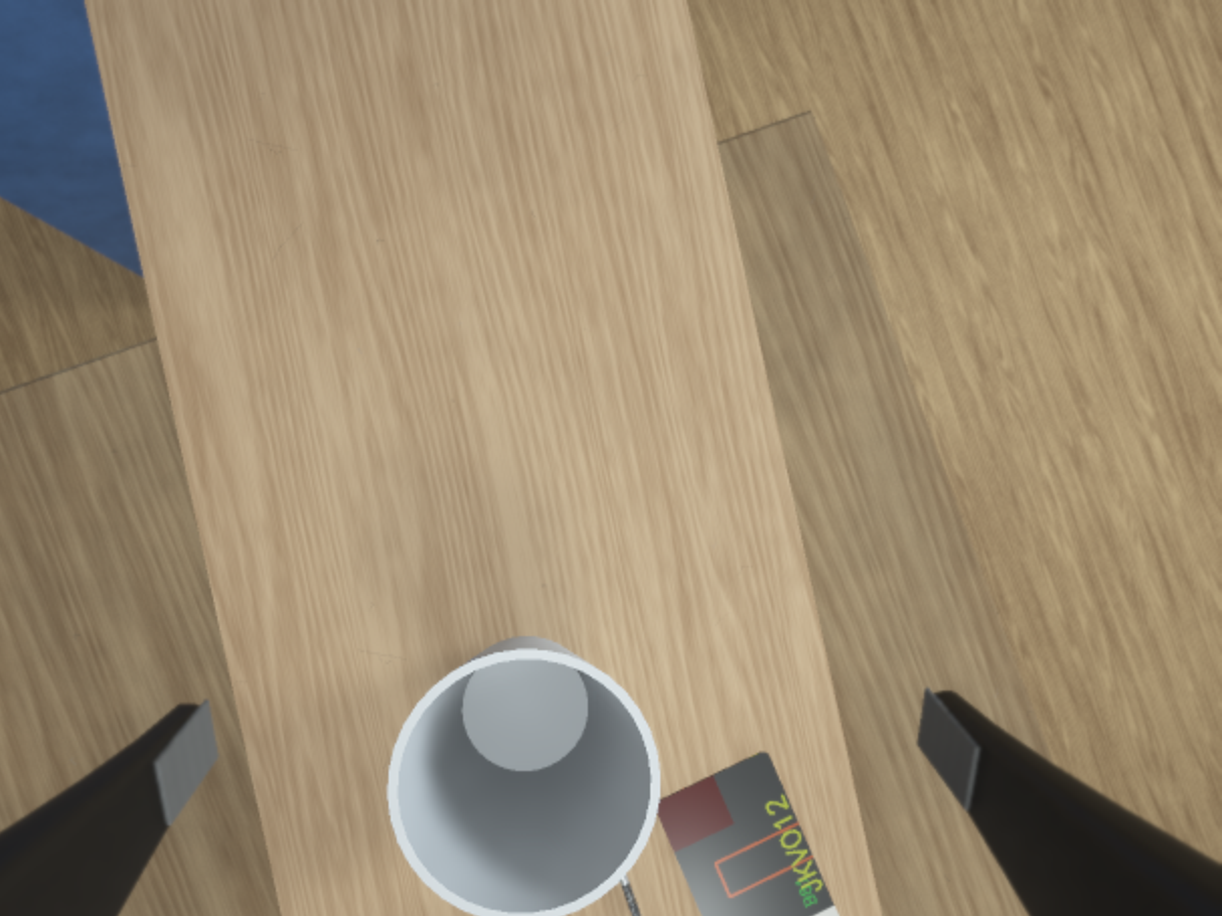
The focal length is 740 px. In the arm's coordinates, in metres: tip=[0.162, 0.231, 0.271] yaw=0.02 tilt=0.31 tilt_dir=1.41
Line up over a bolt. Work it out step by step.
Bolt: at (631, 898)
Going straight down, the gripper lands at: (541, 575)
Offset right in the image ≈ 0.035 m
Offset up in the image ≈ -0.135 m
Image right, in the arm's axes = (cos(yaw), sin(yaw)) = (cos(0.02), sin(0.02)) = (1.000, 0.020)
Image up, in the arm's axes = (-sin(yaw), cos(yaw)) = (-0.020, 1.000)
Move = offset right × image right + offset up × image up = 0.035 × (1.000, 0.020) + (-0.135) × (-0.020, 1.000) = (0.038, -0.134) m
New position = tip + move = (0.162, 0.231) + (0.038, -0.134) = (0.200, 0.097) m
Length of the move = √(0.038² + (-0.134)²) = 0.139 m
Lined up before the move (within 0.02 m)? 0.139 ≥ 0.02, so no
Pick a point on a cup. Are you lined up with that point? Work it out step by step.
Cup: at (524, 784)
Going straight down, the gripper lands at: (541, 575)
Offset right in the image ≈ -0.008 m
Offset up in the image ≈ -0.082 m
Image right, in the arm's axes = (cos(yaw), sin(yaw)) = (cos(0.02), sin(0.02)) = (1.000, 0.020)
Image up, in the arm's axes = (-sin(yaw), cos(yaw)) = (-0.020, 1.000)
Move = offset right × image right + offset up × image up = -0.008 × (1.000, 0.020) + (-0.082) × (-0.020, 1.000) = (-0.006, -0.082) m
New position = tip + move = (0.162, 0.231) + (-0.006, -0.082) = (0.156, 0.149) m
Length of the move = √((-0.006)² + (-0.082)²) = 0.082 m
Lined up (within 0.02 m)? 0.082 ≥ 0.02, so no
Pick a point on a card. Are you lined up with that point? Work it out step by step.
Card: at (749, 864)
Going straight down, the gripper lands at: (541, 575)
Offset right in the image ≈ 0.088 m
Offset up in the image ≈ -0.125 m
Image right, in the arm's axes = (cos(yaw), sin(yaw)) = (cos(0.02), sin(0.02)) = (1.000, 0.020)
Image up, in the arm's axes = (-sin(yaw), cos(yaw)) = (-0.020, 1.000)
Move = offset right × image right + offset up × image up = 0.088 × (1.000, 0.020) + (-0.125) × (-0.020, 1.000) = (0.090, -0.123) m
New position = tip + move = (0.162, 0.231) + (0.090, -0.123) = (0.252, 0.108) m
Length of the move = √(0.090² + (-0.123)²) = 0.152 m
Lined up (within 0.02 m)? 0.152 ≥ 0.02, so no
